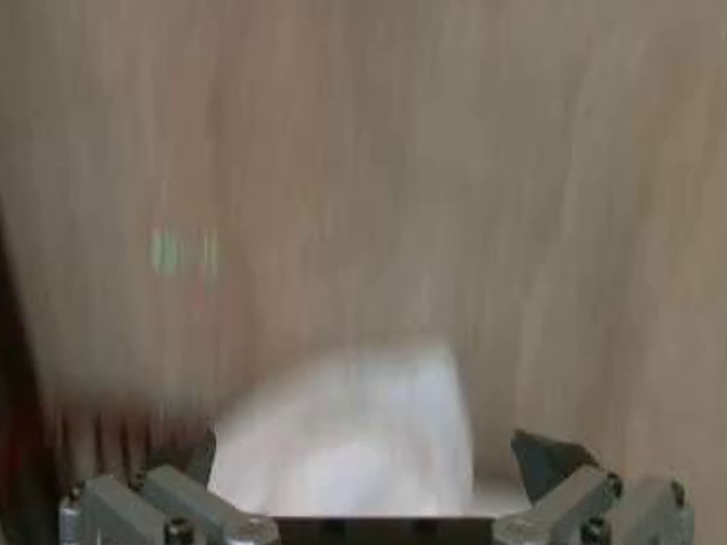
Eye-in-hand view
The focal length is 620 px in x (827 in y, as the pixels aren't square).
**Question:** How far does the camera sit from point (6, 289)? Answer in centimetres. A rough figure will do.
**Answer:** 34 centimetres

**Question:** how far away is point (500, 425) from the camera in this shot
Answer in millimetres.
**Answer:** 337 millimetres

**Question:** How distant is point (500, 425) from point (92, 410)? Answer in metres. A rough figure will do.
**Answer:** 0.24 metres

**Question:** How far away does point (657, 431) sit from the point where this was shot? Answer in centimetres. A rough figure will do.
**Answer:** 33 centimetres

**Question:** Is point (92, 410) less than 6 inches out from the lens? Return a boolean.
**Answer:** False

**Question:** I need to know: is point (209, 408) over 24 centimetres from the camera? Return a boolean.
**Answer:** True

